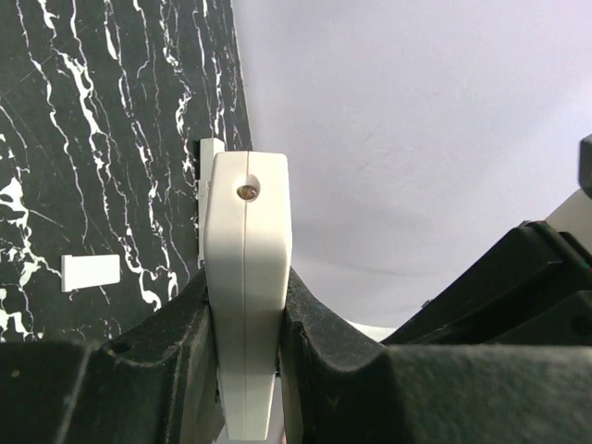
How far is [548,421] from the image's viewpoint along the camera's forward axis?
3.2 centimetres

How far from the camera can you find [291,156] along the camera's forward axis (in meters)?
0.775

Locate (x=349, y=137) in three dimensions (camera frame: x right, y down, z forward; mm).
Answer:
(94, -153, 737)

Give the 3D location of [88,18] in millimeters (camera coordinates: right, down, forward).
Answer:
(-170, -167, 311)

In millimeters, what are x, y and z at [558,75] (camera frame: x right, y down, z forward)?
(388, -218, 635)

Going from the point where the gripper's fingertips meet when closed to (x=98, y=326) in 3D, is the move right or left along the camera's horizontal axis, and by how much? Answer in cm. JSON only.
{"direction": "left", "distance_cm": 14.2}

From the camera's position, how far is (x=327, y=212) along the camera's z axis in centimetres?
79.6

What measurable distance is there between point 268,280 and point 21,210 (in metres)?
0.229

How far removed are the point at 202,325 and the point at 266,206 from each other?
3.1cm

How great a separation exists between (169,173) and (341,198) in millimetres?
416

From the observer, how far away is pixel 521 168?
0.691m

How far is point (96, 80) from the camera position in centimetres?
31.8

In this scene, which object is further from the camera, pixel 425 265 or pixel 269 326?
pixel 425 265

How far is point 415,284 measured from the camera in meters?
0.804

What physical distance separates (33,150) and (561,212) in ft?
1.015

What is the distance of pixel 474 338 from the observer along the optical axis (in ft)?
0.659

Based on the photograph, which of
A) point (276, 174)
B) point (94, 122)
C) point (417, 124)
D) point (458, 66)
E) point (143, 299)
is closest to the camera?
point (276, 174)

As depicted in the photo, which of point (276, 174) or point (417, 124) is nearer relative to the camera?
point (276, 174)

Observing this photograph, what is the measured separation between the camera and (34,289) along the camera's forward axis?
0.250 meters

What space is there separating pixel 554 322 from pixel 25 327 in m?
0.290

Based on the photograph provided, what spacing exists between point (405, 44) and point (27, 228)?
2.036 feet

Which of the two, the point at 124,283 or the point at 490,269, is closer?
the point at 490,269

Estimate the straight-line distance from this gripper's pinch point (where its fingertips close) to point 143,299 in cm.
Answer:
26.3

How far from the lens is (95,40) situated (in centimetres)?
31.8

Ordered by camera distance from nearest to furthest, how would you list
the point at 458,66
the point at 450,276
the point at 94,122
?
1. the point at 94,122
2. the point at 458,66
3. the point at 450,276

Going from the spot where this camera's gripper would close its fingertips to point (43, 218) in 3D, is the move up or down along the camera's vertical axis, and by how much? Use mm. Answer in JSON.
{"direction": "up", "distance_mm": 21}

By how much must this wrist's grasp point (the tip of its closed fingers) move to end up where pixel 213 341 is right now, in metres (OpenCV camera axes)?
(-0.006, 0.015, -0.035)
